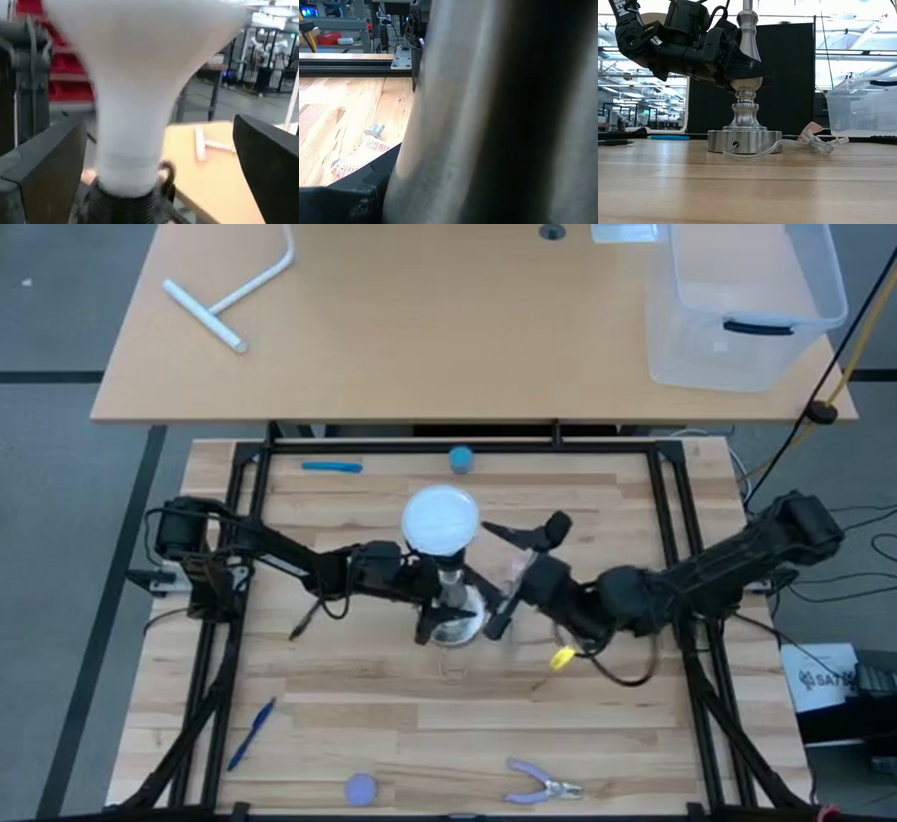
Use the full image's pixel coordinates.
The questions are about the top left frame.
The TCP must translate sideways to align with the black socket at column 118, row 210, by 0.02 metres to the left.
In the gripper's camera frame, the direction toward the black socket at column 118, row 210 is down.
